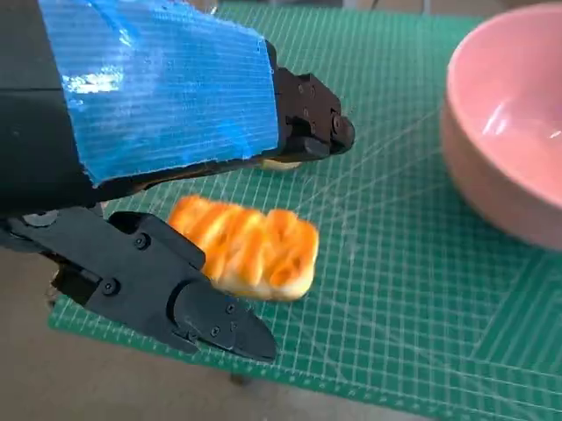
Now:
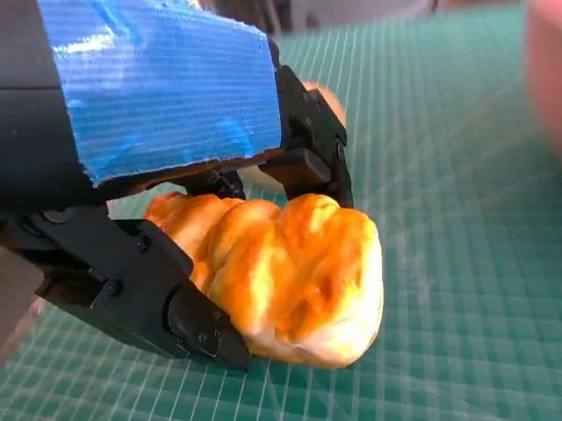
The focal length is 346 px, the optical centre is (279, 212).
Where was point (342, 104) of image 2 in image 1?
hidden
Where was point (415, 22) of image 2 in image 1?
[389, 23]
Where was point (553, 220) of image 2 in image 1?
[436, 217]
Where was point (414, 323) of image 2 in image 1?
[342, 272]
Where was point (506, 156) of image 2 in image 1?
[422, 167]
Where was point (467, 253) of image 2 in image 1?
[382, 233]
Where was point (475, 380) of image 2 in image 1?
[369, 305]
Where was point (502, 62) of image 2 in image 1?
[442, 83]
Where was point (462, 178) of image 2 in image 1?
[391, 179]
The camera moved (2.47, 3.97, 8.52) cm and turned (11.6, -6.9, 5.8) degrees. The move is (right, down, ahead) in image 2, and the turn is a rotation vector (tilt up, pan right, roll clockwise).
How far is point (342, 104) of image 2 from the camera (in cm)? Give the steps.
Same point in image 1: hidden, so can't triangulate
Depth by eye ≈ 28.4 cm
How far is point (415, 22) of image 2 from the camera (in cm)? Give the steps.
Same point in image 1: (389, 23)
Lens distortion: small
Corrected for the turn = (389, 23) rotated by (-11.6, 6.9, -5.8) degrees = (409, 89)
Parallax in y = 89 - 22 = 67 px
Pixels from centre = 89 - 212 = -123 px
Depth = (focal length * move down - pixels from centre * move ahead) / parallax = (346 * 3.97 - (-123) * 8.52) / 67 = (1373.62 - (-1047.96)) / 67 = 2421.58 / 67 = 36.1 cm
